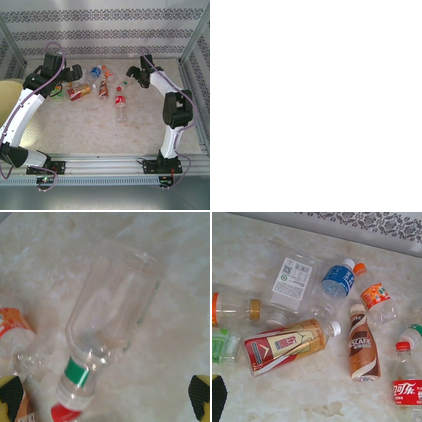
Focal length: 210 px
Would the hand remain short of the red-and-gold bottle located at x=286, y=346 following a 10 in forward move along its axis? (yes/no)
No
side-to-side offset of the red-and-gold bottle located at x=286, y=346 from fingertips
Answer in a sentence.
I'd say 2.7 in to the left.
